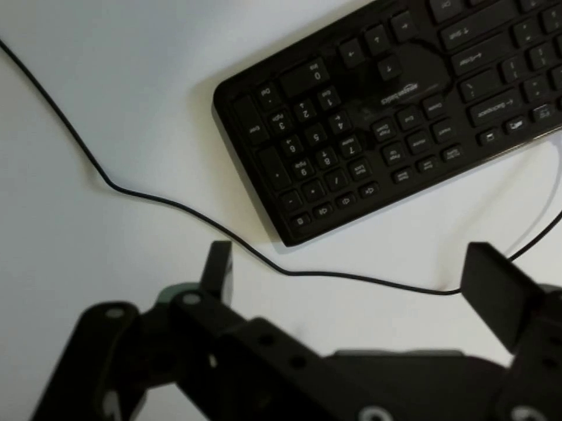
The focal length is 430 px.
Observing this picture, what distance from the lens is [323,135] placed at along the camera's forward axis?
0.31m

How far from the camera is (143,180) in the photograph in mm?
348

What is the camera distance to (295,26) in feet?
1.01

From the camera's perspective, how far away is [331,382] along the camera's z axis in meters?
0.08

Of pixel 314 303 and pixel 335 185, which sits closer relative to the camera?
pixel 335 185

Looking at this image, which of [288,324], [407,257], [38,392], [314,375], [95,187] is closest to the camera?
[314,375]

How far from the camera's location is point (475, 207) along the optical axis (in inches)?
14.08

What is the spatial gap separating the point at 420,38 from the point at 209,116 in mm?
160

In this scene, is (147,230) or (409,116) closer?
(409,116)

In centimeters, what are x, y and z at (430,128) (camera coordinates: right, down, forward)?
(10.7, -5.9, 31.4)

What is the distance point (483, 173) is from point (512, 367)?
11.63 inches

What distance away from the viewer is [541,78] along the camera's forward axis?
0.988 ft

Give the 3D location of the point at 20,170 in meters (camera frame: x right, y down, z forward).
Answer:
(-0.214, -0.033, 0.346)

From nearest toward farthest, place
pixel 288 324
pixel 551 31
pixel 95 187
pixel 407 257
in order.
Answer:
pixel 551 31 → pixel 95 187 → pixel 407 257 → pixel 288 324

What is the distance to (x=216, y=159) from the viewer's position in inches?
13.47

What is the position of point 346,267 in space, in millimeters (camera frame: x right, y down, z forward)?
(57, 50, 377)

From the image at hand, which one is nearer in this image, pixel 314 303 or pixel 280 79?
pixel 280 79

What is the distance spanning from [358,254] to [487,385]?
0.28 meters

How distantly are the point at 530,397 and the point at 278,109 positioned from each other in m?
0.26

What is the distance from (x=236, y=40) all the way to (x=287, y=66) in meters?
0.04

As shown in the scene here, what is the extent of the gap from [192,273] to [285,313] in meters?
0.09

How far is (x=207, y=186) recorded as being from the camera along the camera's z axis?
350mm

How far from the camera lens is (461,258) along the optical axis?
0.37m
